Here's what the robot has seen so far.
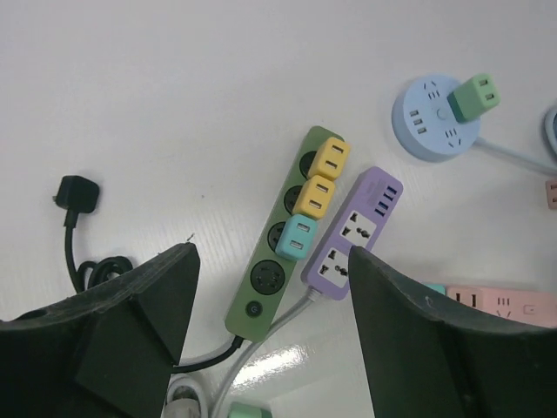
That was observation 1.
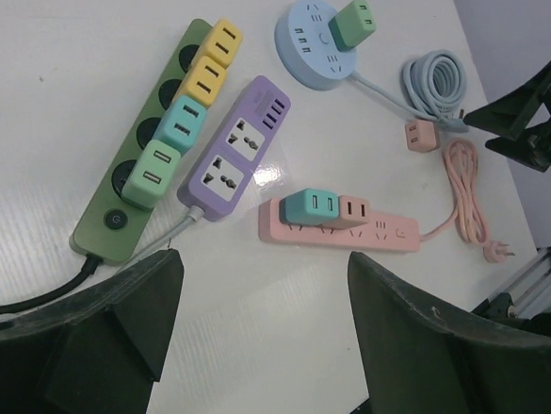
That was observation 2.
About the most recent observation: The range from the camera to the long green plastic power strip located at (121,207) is 11.5 inches.
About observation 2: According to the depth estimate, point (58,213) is 11.5 inches from the camera.
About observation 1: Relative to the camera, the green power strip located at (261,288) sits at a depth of 14.0 inches.
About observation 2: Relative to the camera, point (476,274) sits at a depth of 23.0 inches.
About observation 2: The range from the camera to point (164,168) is 10.5 inches.
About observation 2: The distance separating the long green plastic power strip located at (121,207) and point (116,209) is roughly 0.2 inches.
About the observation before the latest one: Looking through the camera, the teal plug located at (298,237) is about 12.7 inches away.
